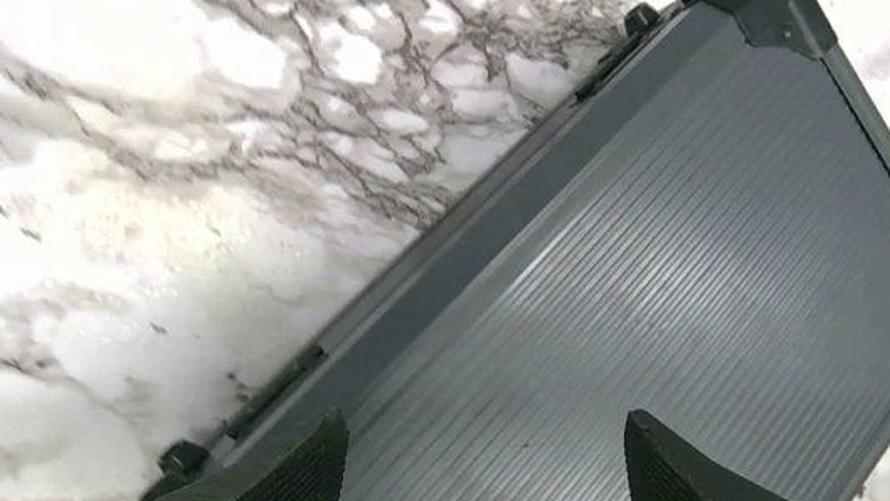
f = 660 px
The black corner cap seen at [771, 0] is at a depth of 252 millimeters.
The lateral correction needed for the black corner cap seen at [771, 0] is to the right.
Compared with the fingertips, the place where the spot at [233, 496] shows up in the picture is lower.
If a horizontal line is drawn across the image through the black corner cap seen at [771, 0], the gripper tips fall below it.
